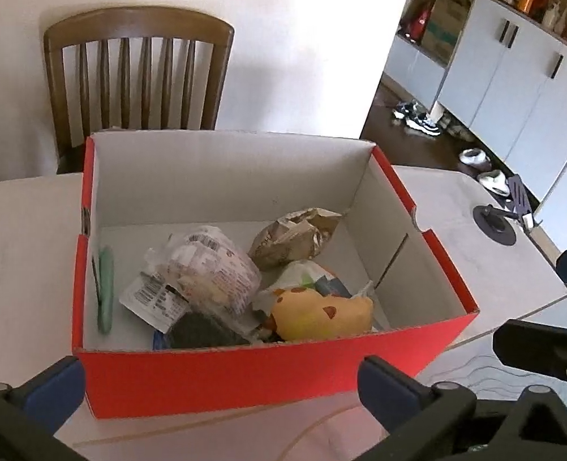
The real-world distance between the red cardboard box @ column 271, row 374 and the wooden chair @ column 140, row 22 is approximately 94 centimetres.
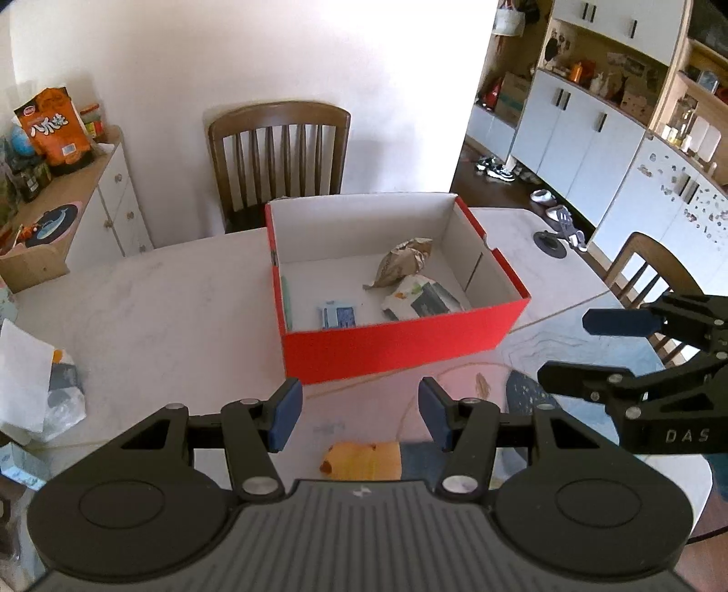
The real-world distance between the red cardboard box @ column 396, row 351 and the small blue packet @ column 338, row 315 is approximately 10 centimetres.
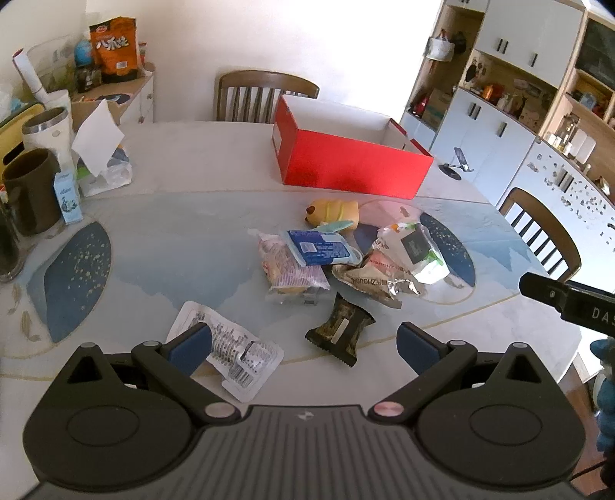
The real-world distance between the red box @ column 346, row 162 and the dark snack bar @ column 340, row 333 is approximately 32 centimetres.
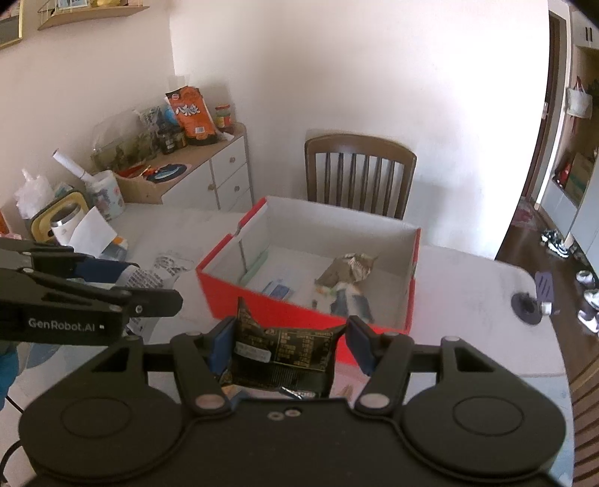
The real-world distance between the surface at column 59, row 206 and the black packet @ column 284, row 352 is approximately 72 centimetres.
